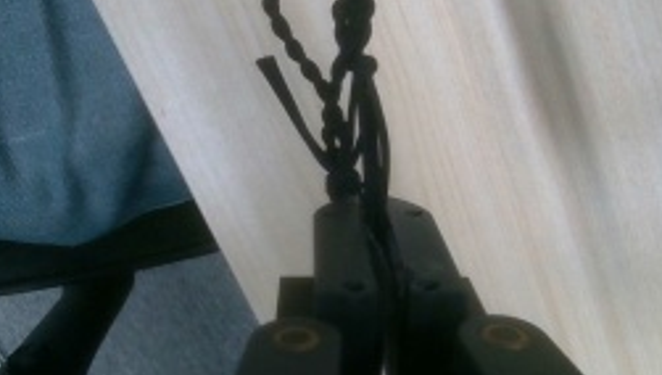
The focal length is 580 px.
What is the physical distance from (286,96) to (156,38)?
0.045 metres

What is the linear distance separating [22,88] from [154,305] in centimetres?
74.7

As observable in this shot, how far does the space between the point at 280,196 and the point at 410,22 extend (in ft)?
0.226

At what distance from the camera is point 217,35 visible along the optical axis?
180 mm

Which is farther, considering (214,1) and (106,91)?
(106,91)

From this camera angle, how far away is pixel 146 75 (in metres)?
0.186

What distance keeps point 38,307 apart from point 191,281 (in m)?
0.289

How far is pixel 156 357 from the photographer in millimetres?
948

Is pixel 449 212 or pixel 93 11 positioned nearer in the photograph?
pixel 449 212

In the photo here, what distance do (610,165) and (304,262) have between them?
102 millimetres

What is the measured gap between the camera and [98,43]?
0.226 metres

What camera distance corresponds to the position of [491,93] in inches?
6.88

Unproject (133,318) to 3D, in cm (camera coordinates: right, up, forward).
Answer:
(-32.7, -21.6, 93.1)

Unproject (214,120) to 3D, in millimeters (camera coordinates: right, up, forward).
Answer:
(-38, 22, 188)

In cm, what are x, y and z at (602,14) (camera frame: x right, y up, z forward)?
(7.7, 4.9, 16.5)

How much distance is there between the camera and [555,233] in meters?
0.185

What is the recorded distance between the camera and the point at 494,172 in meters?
0.182

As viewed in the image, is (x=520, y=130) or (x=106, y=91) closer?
(x=520, y=130)

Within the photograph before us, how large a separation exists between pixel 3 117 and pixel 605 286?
0.234 metres

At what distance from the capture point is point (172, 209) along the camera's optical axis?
1.091 ft

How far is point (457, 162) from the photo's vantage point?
0.598ft

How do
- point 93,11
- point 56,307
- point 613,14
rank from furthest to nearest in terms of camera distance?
point 56,307 > point 93,11 > point 613,14

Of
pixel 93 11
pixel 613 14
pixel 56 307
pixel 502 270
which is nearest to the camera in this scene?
pixel 613 14
